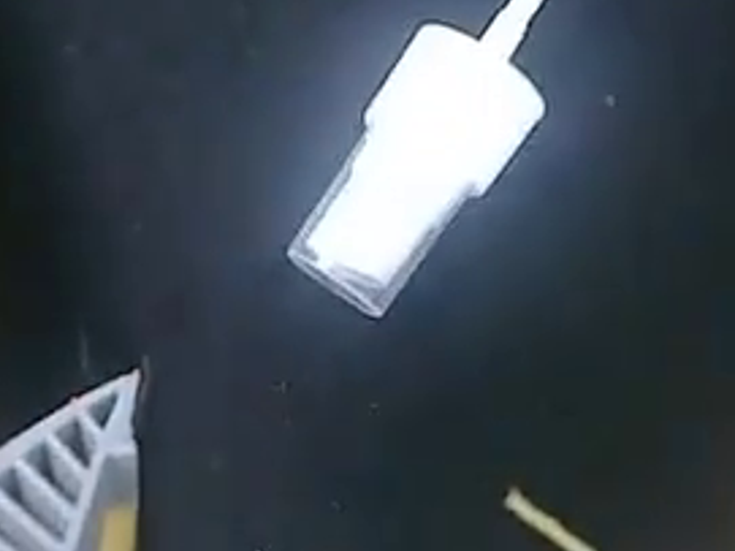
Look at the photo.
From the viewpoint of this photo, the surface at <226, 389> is 8.6 inches away.
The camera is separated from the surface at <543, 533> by 8.3 inches.
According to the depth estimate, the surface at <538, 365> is 8.6 inches from the camera.
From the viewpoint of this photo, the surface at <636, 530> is 8.4 inches away.
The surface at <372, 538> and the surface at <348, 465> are 0.5 inches apart.
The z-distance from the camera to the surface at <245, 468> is 8.5 inches.
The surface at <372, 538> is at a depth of 8.4 inches.
